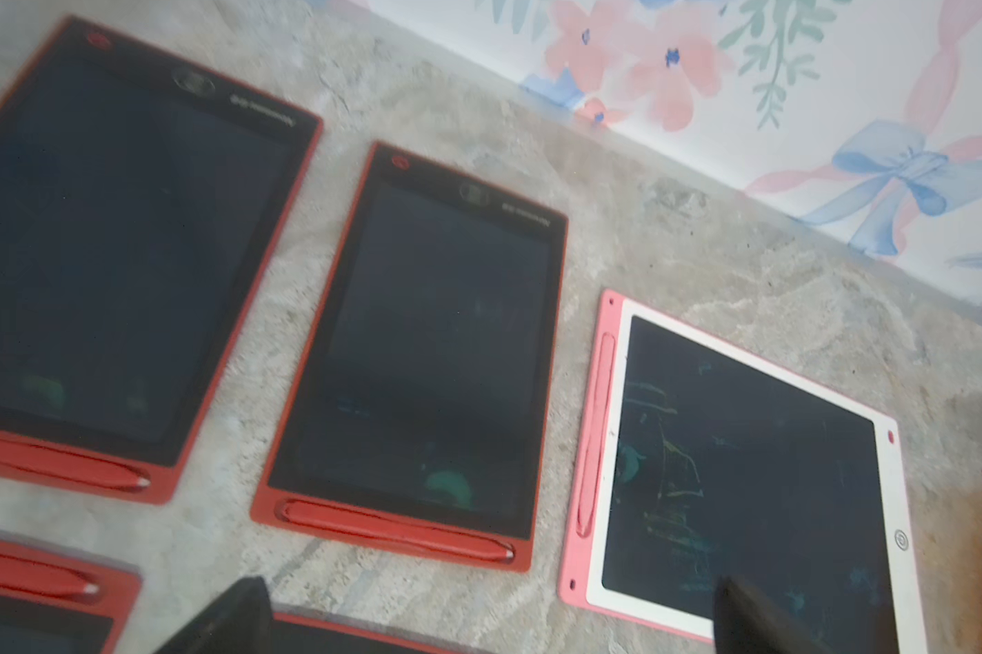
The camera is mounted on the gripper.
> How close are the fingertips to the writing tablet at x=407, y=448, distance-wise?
15.7 cm.
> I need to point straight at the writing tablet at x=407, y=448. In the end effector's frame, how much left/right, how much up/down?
Left: 4.5 cm and down: 7.4 cm.
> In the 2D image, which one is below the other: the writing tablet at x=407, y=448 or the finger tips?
The finger tips.
